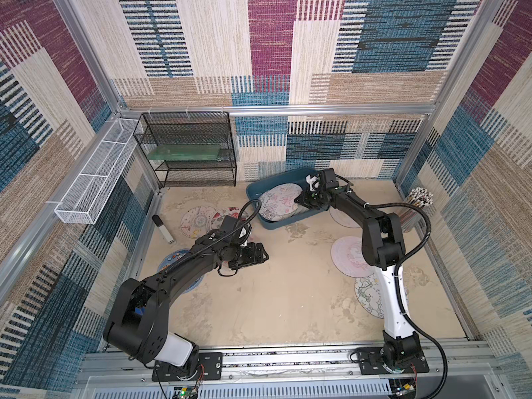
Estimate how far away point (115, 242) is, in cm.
92.8
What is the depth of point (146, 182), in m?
1.19
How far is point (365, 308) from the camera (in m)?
0.85
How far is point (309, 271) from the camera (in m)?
0.94
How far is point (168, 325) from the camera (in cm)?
46.6
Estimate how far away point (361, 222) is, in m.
0.71
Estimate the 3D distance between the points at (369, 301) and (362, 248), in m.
0.29
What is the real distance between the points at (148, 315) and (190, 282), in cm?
12.1
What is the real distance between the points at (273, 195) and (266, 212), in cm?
9.9
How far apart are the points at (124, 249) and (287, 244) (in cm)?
64.3
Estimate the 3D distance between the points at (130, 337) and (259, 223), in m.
0.68
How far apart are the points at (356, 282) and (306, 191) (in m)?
0.38
